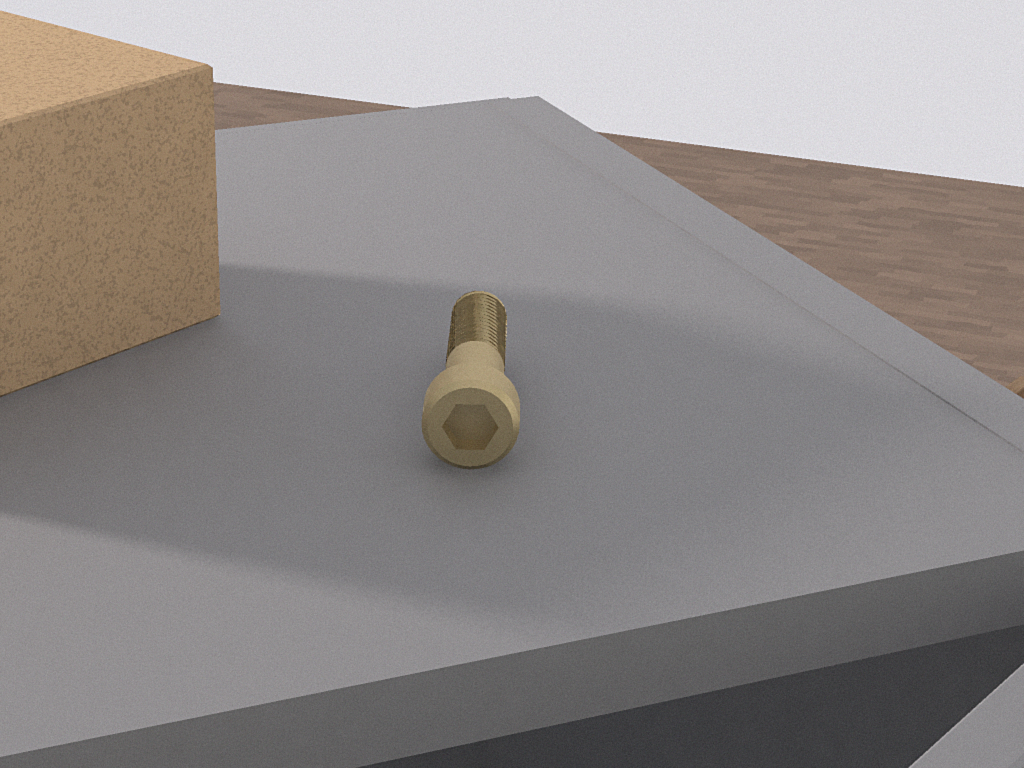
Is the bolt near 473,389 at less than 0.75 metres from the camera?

Yes.

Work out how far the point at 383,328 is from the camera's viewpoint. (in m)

0.567

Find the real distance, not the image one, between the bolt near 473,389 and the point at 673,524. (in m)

0.046

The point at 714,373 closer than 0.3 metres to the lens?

No.

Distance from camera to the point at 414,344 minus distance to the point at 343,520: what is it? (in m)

0.081

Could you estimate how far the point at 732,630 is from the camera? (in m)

0.449

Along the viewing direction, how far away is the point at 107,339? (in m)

0.547

